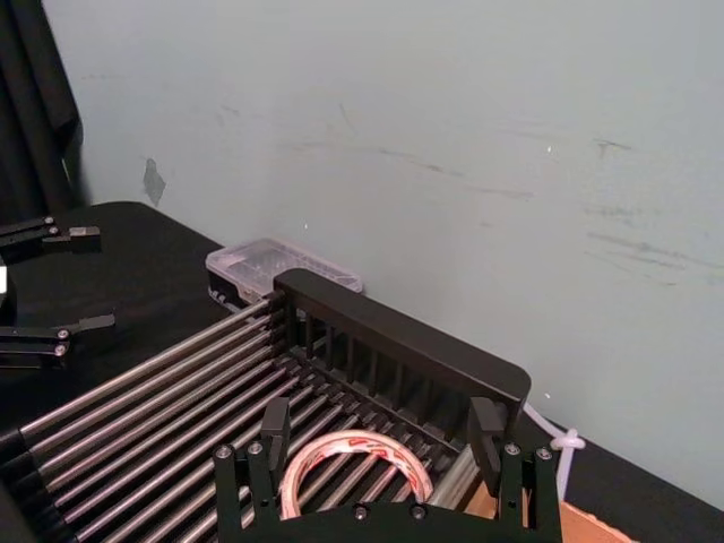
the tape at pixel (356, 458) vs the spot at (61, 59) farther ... The spot at (61, 59).
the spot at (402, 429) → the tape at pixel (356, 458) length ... 4.1cm.
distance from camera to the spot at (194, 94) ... 55.3cm.
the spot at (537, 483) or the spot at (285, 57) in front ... The spot at (537, 483).
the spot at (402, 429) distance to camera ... 33.3cm.
